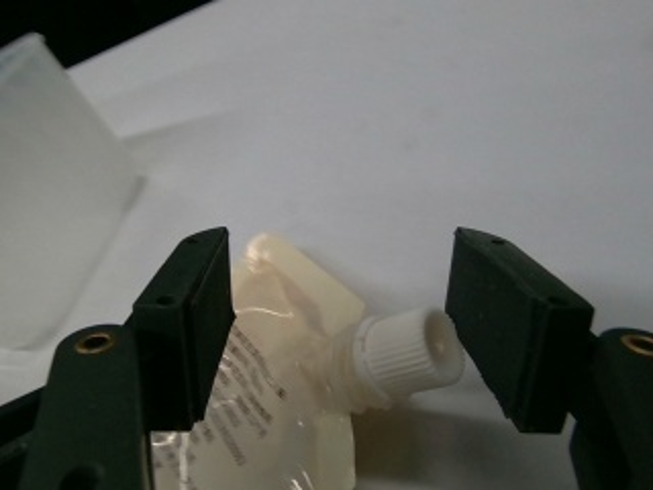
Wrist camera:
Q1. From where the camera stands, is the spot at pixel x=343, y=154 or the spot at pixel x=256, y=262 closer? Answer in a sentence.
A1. The spot at pixel x=256, y=262 is closest.

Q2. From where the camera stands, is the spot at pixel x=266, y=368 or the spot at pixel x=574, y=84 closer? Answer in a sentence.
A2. The spot at pixel x=266, y=368 is closest.

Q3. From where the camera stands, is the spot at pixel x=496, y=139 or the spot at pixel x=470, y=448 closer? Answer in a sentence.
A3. The spot at pixel x=470, y=448 is closest.

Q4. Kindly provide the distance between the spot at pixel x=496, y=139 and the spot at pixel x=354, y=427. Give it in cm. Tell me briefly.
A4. Straight line: 11.8 cm.

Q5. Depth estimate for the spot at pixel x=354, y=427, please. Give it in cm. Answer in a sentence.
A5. The camera is 12.8 cm from the spot at pixel x=354, y=427.

